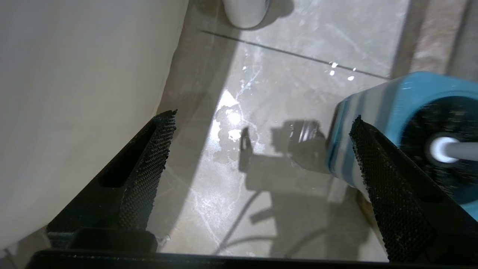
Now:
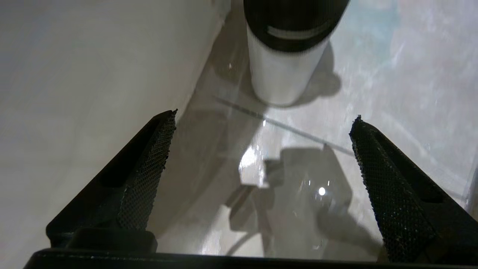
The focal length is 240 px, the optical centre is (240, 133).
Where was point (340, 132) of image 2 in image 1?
[297, 42]
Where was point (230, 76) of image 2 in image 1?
[209, 10]
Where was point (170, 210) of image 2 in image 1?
[179, 117]
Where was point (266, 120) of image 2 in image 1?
[240, 41]
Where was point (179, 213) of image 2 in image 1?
[186, 119]
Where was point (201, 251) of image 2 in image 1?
[206, 143]
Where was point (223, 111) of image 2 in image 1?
[207, 39]
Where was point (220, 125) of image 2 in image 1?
[207, 50]
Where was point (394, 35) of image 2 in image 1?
out of view
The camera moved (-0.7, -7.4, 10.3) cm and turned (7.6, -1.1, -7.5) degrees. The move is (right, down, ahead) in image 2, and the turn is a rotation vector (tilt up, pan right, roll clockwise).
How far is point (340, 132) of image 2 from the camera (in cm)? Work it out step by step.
Match in image 1: (297, 42)
Lens distortion: small
Corrected for the turn = (297, 42) rotated by (-7.6, 1.1, 7.5) degrees = (309, 85)
Disparity in y = 85 - 132 = -47 px
Pixels from centre = 85 - 133 = -48 px
Depth = (focal length * move down - pixels from centre * move ahead) / disparity = (240 * (-7.4) - (-48) * 10.3) / (-47) = (-1776 - (-494.4)) / (-47) = -1281.6 / (-47) = 27.3 cm
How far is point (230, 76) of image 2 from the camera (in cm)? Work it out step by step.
Match in image 1: (209, 10)
Lens distortion: small
Corrected for the turn = (209, 10) rotated by (-7.6, 1.1, 7.5) degrees = (229, 45)
Disparity in y = 45 - 76 = -31 px
Pixels from centre = 45 - 133 = -88 px
Depth = (focal length * move down - pixels from centre * move ahead) / disparity = (240 * (-7.4) - (-88) * 10.3) / (-31) = (-1776 - (-906.4)) / (-31) = -869.6 / (-31) = 28.1 cm
